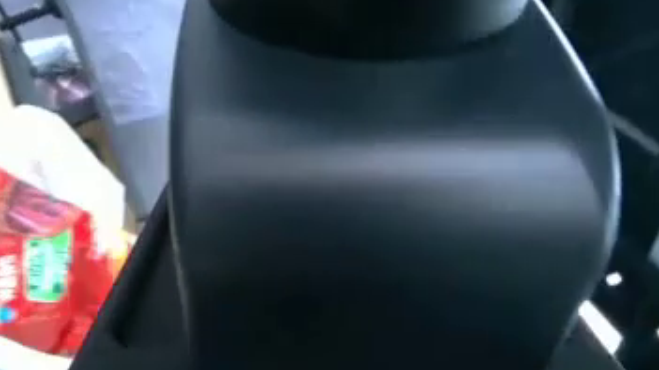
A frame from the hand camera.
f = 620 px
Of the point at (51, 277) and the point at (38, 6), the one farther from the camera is the point at (38, 6).
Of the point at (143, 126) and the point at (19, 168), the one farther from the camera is the point at (143, 126).
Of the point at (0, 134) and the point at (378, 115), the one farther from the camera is the point at (0, 134).
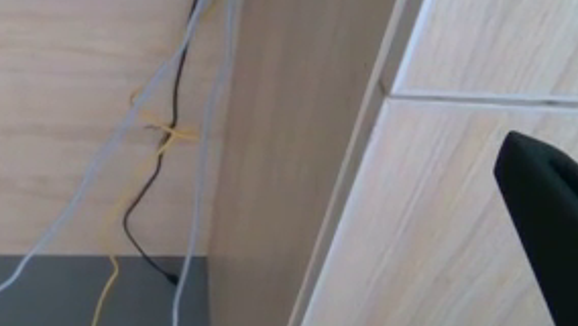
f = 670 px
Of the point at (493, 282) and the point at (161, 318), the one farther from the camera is the point at (161, 318).
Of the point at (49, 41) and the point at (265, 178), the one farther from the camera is the point at (49, 41).
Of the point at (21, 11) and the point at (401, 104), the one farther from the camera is the point at (21, 11).
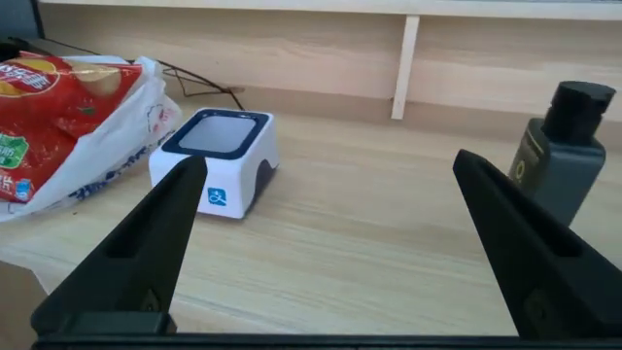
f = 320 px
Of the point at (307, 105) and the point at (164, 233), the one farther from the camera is the point at (307, 105).
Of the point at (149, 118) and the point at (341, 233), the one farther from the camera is the point at (149, 118).
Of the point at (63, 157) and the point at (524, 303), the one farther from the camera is the point at (63, 157).
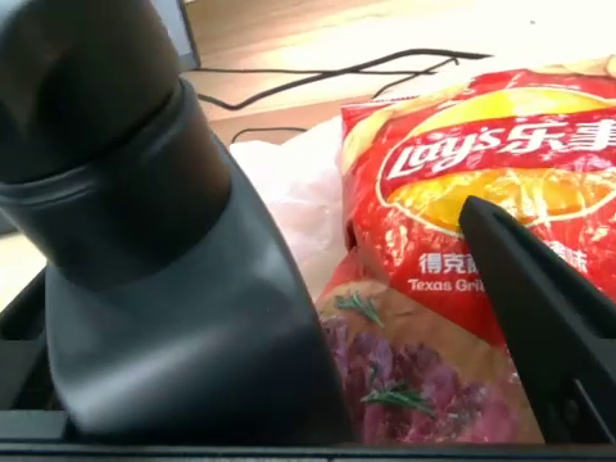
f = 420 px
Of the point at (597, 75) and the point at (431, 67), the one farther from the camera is the point at (431, 67).
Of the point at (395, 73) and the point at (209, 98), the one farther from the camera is the point at (209, 98).
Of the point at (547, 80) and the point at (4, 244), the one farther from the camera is the point at (4, 244).
